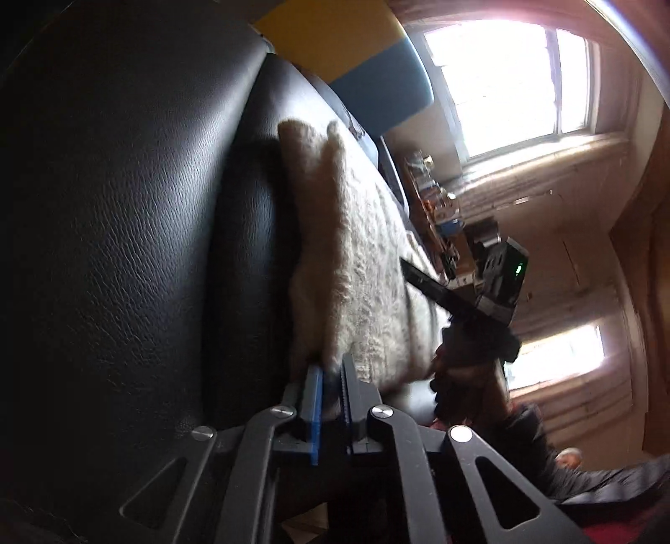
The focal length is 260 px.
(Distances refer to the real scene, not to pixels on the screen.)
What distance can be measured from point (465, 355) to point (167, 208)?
25.7cm

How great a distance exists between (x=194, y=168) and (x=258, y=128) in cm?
8.6

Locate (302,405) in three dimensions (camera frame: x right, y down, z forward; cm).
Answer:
(-1.0, 4.1, 8.6)

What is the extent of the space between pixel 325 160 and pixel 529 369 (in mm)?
3356

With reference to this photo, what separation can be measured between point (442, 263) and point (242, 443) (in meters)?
2.011

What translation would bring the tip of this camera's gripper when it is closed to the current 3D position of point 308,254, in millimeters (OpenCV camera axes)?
(-13, -57, 24)

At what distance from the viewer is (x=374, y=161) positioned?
90.6 centimetres

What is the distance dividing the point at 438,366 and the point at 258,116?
0.971 feet

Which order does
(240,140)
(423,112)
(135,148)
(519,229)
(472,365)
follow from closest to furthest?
(135,148) → (240,140) → (472,365) → (423,112) → (519,229)

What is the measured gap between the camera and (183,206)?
0.107 metres

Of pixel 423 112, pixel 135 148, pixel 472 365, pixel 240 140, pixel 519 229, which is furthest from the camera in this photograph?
pixel 519 229

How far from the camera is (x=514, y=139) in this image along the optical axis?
1.317 meters

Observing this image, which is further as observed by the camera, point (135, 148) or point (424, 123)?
point (424, 123)

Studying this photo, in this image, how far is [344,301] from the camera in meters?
0.136

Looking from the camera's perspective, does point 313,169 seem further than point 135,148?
Yes

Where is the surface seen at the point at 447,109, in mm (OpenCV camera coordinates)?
(707, -1103, 1138)

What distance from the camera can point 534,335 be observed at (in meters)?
2.287

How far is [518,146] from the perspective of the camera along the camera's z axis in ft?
4.362

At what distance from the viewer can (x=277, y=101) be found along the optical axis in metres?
0.211

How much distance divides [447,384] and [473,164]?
196.1 centimetres

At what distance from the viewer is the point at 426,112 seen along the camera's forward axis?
1156 mm

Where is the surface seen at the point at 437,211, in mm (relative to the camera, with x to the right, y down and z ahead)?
(712, -534, 1549)

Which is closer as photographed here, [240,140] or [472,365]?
[240,140]

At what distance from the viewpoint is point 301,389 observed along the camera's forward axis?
101 mm

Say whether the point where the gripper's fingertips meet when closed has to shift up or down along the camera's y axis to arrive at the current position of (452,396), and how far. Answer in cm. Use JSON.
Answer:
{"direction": "down", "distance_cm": 7.2}

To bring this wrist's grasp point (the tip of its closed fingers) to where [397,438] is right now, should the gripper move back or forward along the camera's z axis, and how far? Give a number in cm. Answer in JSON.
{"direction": "back", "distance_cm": 6.7}

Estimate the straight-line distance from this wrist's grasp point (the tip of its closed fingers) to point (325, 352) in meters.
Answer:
0.008
